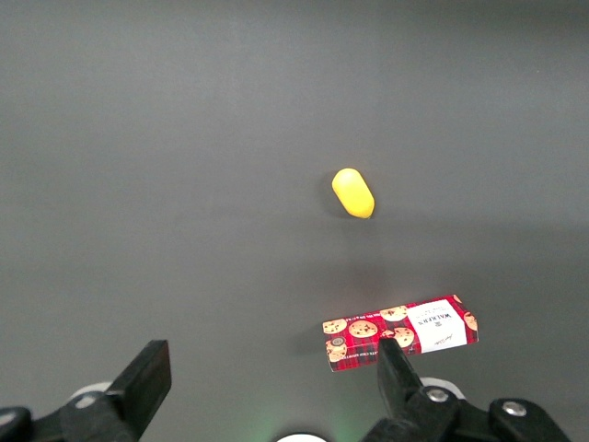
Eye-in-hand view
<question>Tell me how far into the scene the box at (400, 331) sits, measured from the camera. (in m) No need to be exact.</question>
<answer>Around 0.59 meters</answer>
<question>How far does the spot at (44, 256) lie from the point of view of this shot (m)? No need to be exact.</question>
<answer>Around 0.60 meters</answer>
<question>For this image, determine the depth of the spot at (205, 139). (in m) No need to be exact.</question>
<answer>Around 0.55 meters</answer>
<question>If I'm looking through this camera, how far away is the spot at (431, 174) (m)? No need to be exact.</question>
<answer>Around 0.57 meters</answer>
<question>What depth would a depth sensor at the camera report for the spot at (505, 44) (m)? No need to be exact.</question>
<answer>Around 0.53 meters</answer>
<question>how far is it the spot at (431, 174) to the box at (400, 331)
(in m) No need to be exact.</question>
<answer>Around 0.26 meters</answer>
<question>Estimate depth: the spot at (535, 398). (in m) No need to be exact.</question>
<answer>Around 0.70 meters</answer>
